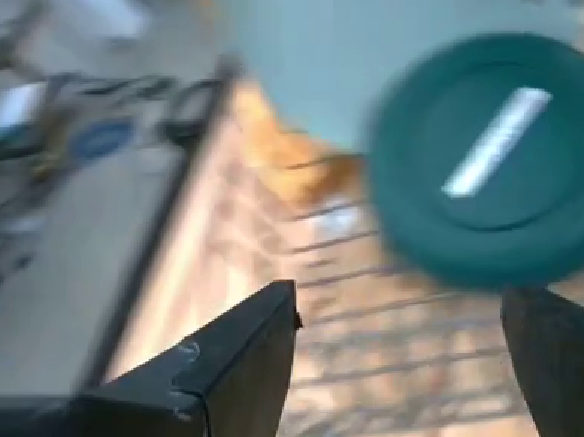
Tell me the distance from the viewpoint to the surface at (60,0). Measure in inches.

109.2

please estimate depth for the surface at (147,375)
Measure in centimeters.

6.8

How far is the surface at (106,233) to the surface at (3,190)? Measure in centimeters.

107.7

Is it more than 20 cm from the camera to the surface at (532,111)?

yes

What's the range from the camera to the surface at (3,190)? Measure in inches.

111.1

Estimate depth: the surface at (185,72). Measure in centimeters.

245.4

